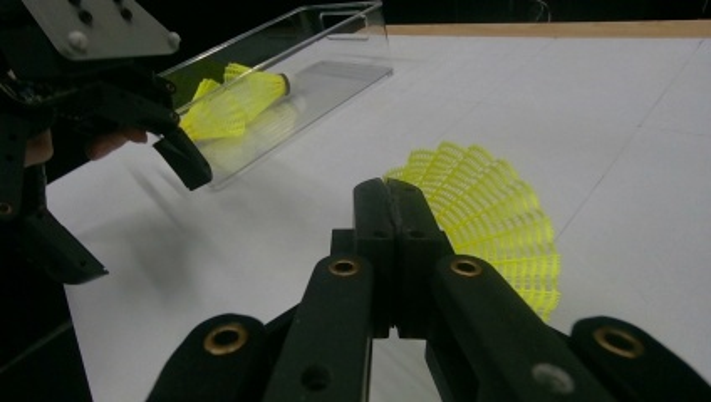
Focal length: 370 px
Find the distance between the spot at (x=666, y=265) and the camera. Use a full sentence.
The spot at (x=666, y=265) lies at roughly 166 mm from the camera.

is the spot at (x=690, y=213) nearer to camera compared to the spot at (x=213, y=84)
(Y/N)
Y

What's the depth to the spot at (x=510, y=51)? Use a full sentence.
In camera coordinates, the spot at (x=510, y=51) has a depth of 387 mm.

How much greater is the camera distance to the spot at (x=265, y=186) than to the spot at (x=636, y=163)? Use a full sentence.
From the camera, the spot at (x=265, y=186) is more distant than the spot at (x=636, y=163) by 86 mm.

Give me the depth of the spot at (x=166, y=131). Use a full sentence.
The distance between the camera and the spot at (x=166, y=131) comes out to 237 mm.

